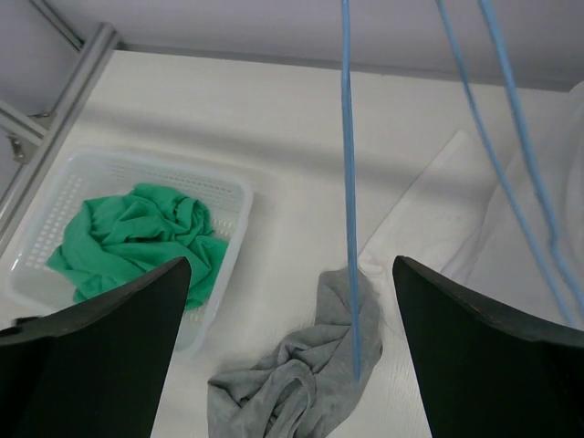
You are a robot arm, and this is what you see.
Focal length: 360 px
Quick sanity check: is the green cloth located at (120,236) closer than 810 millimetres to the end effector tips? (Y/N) Y
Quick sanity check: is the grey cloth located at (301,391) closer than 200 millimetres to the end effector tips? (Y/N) N
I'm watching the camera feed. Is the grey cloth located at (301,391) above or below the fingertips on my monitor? below
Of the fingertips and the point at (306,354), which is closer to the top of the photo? the fingertips
